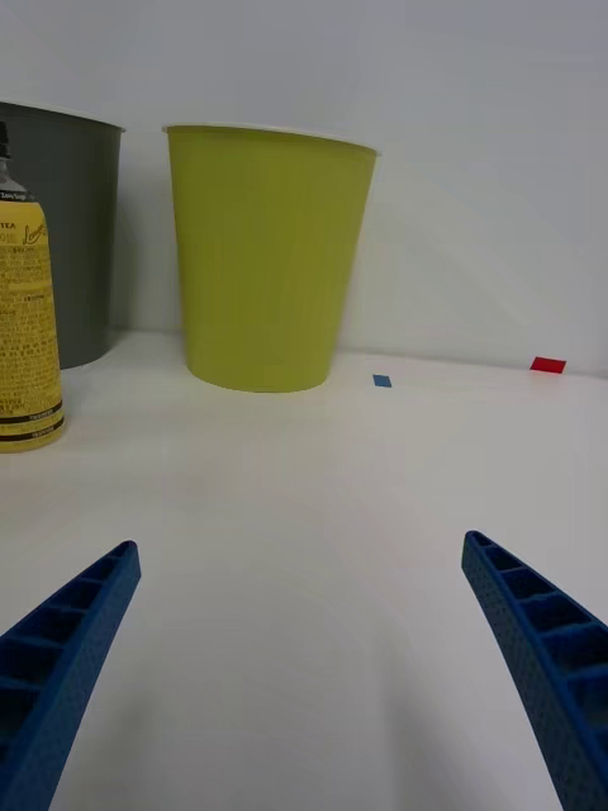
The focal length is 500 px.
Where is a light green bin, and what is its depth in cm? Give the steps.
Location: (266, 246)
Endpoints: (249, 389), (272, 130)
Apparent size = √((272 - 249)² + (389 - 130)²) = 260 px
Physical size ≈ 22.7 cm
Depth = focal length · physical size / apparent size = 500 · 22.7 / 260 = 43.7 cm
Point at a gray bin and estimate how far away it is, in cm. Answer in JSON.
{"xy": [75, 172], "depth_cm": 42.5}
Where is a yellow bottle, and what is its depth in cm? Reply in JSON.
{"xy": [31, 382], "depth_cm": 32.8}
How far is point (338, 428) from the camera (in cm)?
43.5
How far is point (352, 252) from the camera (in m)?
0.486
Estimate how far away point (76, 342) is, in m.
0.502
